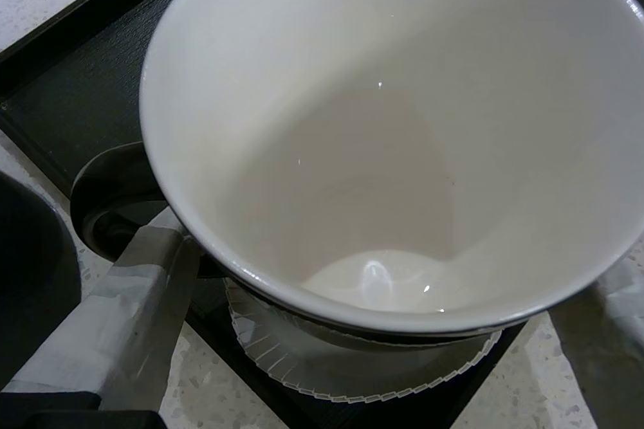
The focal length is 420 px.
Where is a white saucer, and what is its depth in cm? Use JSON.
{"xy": [337, 374], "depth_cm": 13.9}
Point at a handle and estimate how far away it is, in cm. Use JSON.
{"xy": [97, 226], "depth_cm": 10.5}
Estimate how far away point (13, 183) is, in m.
0.169
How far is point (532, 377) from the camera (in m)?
0.150
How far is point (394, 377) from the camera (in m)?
0.134
